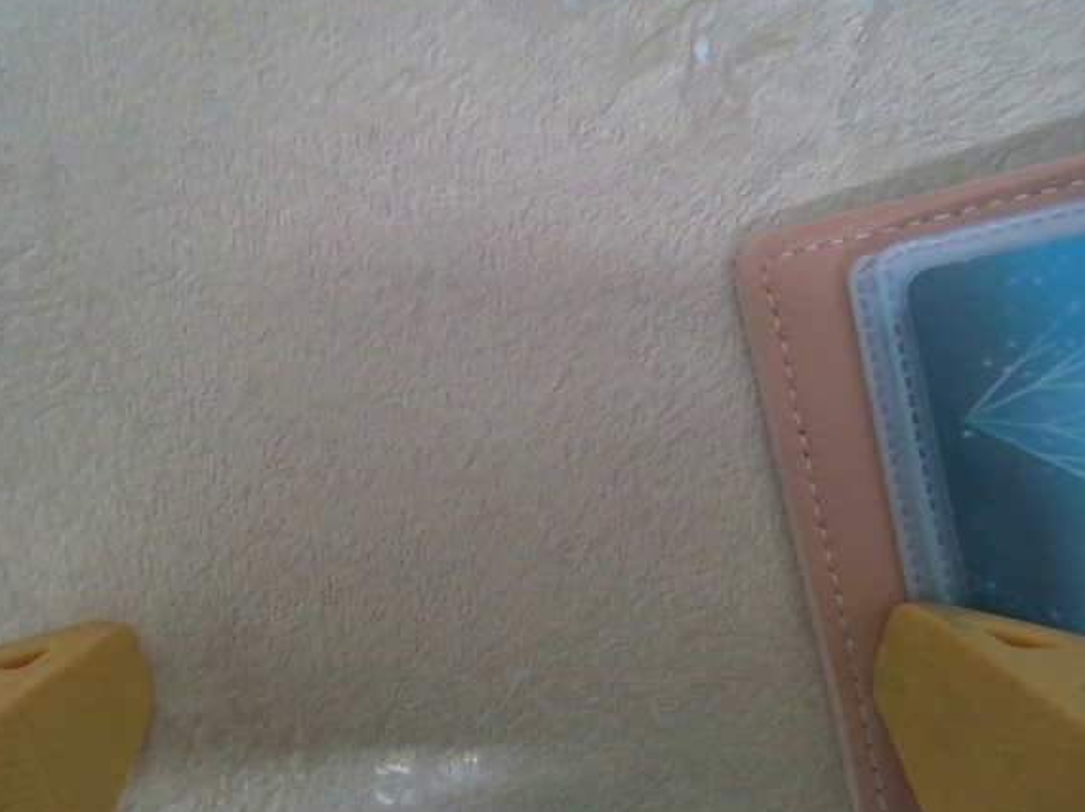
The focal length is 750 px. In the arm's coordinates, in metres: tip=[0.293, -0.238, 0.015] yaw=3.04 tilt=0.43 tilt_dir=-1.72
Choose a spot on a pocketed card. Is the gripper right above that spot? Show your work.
Pocketed card: pixel (988, 321)
Where the gripper would land: (505, 639)
Error right in the image ≈ 0.054 m
Error up in the image ≈ 0.041 m
Image right, in the arm's axes = (cos(yaw), sin(yaw)) = (cos(3.04), sin(3.04)) = (-0.995, 0.101)
Image up, in the arm's axes = (-sin(yaw), cos(yaw)) = (-0.101, -0.995)
Move = error right · image right + error up · image up = 0.054 · (-0.995, 0.101) + 0.041 · (-0.101, -0.995) = (-0.058, -0.035) m
Target = tip + move = (0.293, -0.238) + (-0.058, -0.035) = (0.235, -0.273) m
Length of the move = √((-0.058)² + (-0.035)²) = 0.068 m
Lined up (within 0.02 m)? 0.068 ≥ 0.02, so no
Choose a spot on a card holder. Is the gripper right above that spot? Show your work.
Card holder: pixel (794, 273)
Where the gripper would land: (505, 639)
Error right in the image ≈ 0.035 m
Error up in the image ≈ 0.047 m
Image right, in the arm's axes = (cos(yaw), sin(yaw)) = (cos(3.04), sin(3.04)) = (-0.995, 0.101)
Image up, in the arm's axes = (-sin(yaw), cos(yaw)) = (-0.101, -0.995)
Move = error right · image right + error up · image up = 0.035 · (-0.995, 0.101) + 0.047 · (-0.101, -0.995) = (-0.040, -0.043) m
Target = tip + move = (0.293, -0.238) + (-0.040, -0.043) = (0.253, -0.281) m
Length of the move = √((-0.040)² + (-0.043)²) = 0.059 m
Lined up (within 0.02 m)? 0.059 ≥ 0.02, so no
